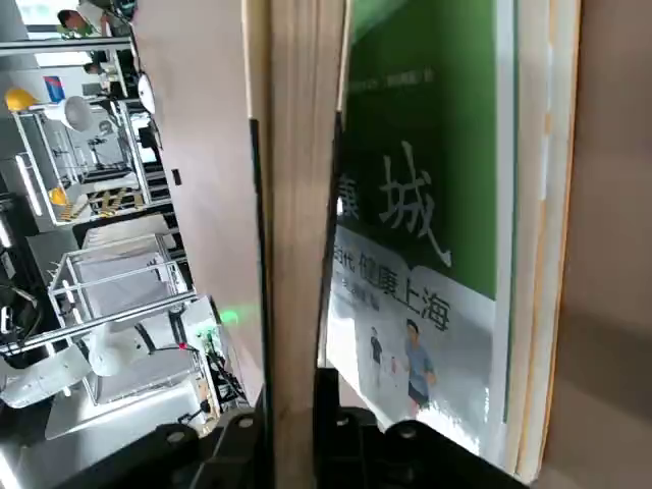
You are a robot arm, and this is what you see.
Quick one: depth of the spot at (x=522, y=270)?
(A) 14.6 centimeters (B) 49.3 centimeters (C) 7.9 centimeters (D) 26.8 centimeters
A
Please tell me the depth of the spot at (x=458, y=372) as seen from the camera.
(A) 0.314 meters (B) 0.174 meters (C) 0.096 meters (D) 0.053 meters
B
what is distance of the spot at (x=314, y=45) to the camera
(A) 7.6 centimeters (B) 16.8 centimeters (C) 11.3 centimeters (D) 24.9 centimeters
A
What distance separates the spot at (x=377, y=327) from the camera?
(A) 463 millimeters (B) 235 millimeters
B
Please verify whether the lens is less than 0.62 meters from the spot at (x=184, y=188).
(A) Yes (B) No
B
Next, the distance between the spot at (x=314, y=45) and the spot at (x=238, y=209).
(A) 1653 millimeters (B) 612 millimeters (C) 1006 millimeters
B
